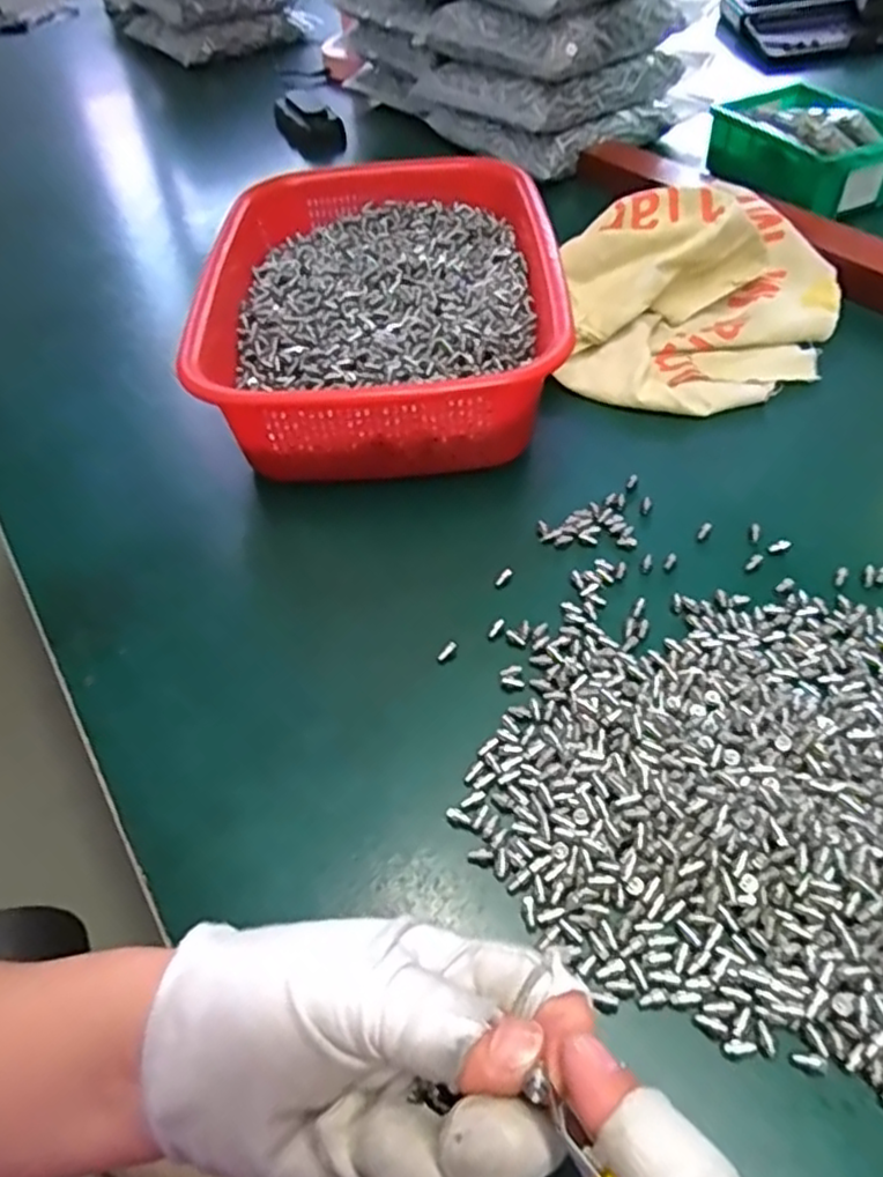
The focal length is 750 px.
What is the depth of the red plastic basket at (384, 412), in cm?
47.5
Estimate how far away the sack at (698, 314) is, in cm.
48.1
